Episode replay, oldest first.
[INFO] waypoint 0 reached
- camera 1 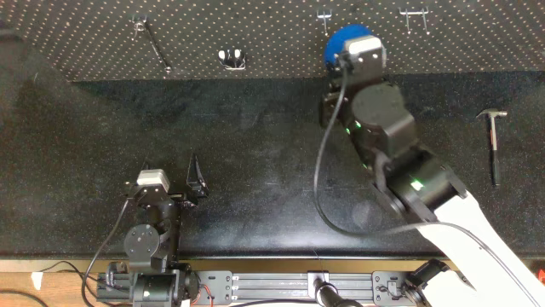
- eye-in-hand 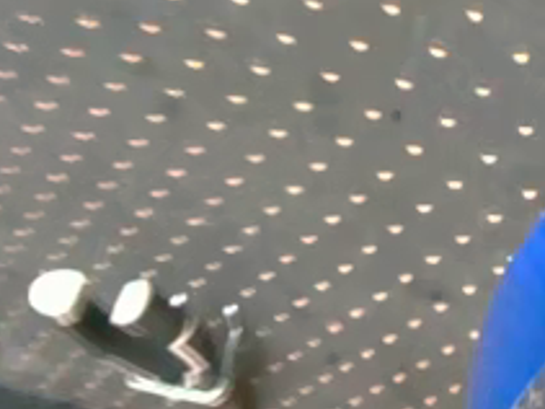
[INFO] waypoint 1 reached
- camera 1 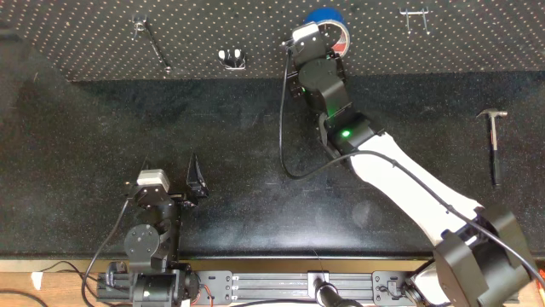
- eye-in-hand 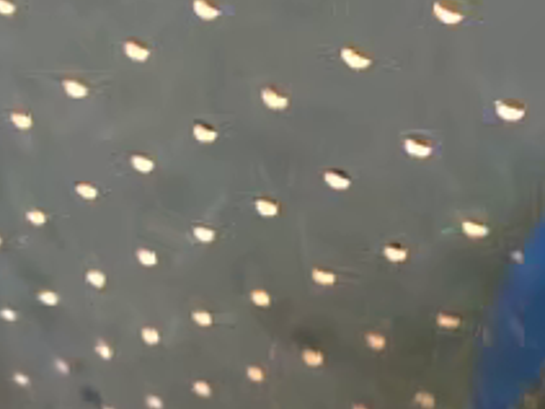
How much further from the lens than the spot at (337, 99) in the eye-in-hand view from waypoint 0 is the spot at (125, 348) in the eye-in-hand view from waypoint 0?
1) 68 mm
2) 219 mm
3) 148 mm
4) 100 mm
1) 68 mm
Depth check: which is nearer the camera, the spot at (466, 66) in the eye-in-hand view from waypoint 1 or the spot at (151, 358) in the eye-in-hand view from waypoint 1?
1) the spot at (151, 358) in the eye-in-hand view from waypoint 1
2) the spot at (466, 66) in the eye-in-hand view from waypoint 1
2) the spot at (466, 66) in the eye-in-hand view from waypoint 1
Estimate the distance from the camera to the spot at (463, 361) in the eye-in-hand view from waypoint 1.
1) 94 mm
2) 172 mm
2) 172 mm
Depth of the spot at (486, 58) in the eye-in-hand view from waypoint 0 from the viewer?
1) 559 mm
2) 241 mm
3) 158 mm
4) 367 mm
2) 241 mm
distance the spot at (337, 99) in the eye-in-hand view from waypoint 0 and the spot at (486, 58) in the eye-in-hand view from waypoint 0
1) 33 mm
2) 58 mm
2) 58 mm
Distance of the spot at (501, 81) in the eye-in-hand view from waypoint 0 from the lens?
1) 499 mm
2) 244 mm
2) 244 mm
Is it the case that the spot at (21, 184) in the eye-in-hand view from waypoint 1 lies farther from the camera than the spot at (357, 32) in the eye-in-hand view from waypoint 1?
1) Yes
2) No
1) Yes
